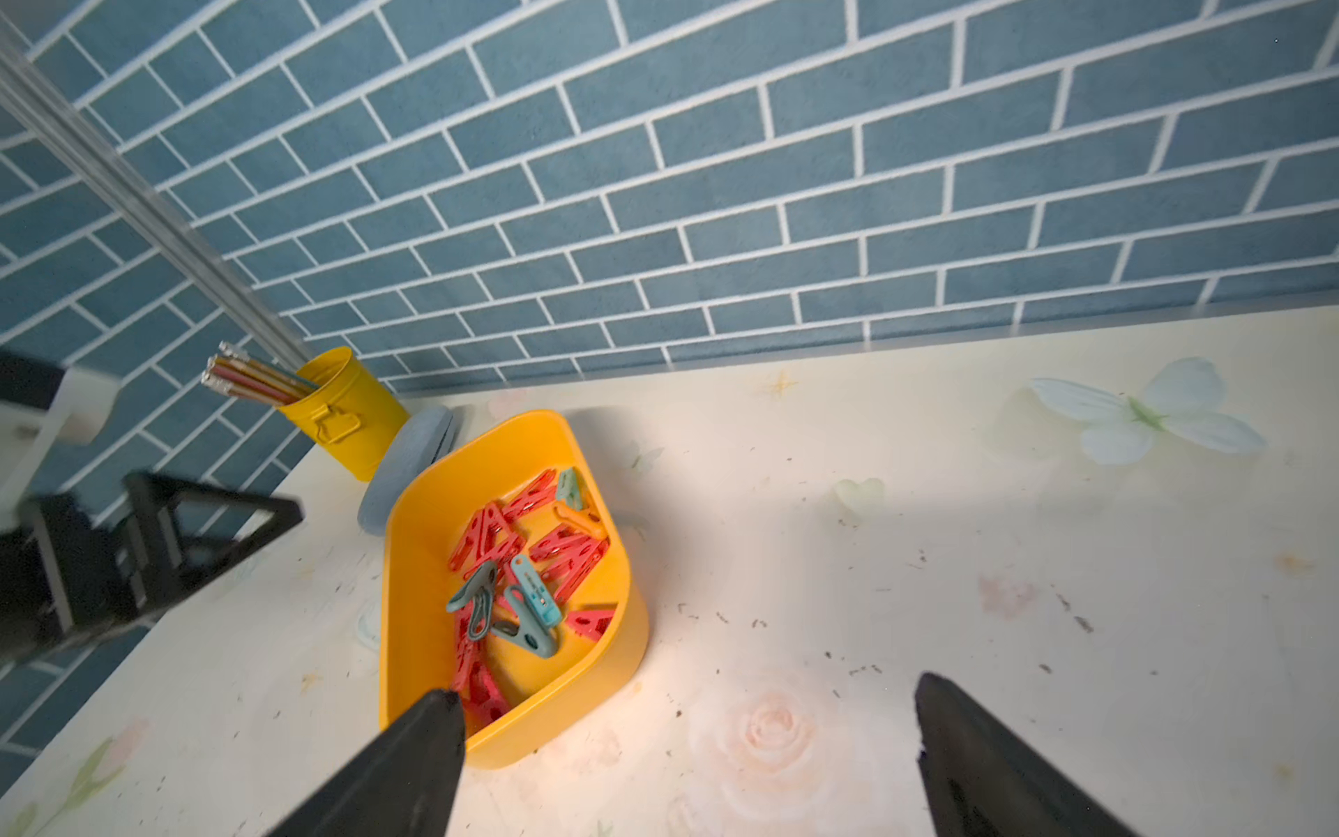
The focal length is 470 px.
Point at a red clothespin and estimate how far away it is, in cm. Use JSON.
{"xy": [537, 495], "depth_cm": 43.4}
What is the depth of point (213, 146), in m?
0.492
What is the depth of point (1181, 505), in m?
0.278
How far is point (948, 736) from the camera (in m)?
0.081
